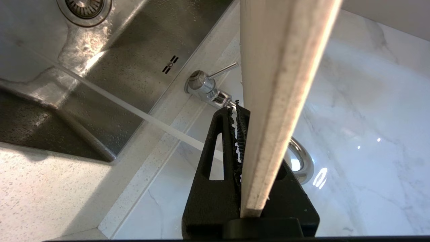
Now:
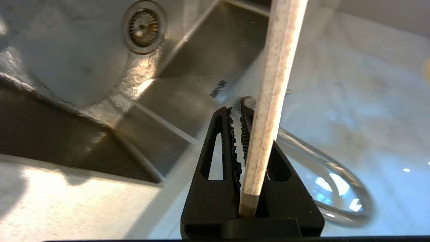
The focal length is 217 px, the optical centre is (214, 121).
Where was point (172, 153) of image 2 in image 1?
[124, 131]
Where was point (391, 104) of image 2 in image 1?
[334, 78]
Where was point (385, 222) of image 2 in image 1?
[326, 183]
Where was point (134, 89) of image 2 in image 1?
[80, 65]
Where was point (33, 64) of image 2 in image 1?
out of view
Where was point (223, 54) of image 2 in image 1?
[175, 29]
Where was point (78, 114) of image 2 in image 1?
[11, 92]
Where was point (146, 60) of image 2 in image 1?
[91, 34]
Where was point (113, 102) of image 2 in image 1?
[55, 80]
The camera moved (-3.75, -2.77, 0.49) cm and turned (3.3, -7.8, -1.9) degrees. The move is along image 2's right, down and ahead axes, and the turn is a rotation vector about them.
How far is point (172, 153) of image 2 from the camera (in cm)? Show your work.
Match in image 1: (124, 131)
Lens distortion: small
Without the rotation = (124, 131) rotated by (-3.3, 7.8, 1.9) degrees = (156, 140)
Shift in x = 156 − 172 = -16 px
Pixels from centre = 156 − 214 = -58 px
Depth = (focal length × move right − pixels from centre × move ahead) / shift = (217 × (-3.75) − (-58) × 0.49) / (-16) = (-813.75 − (-28.42)) / (-16) = -785.33 / (-16) = 49.1 cm
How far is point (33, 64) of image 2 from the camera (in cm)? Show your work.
Match in image 1: out of view, so can't triangulate
Depth ≈ 35.1 cm
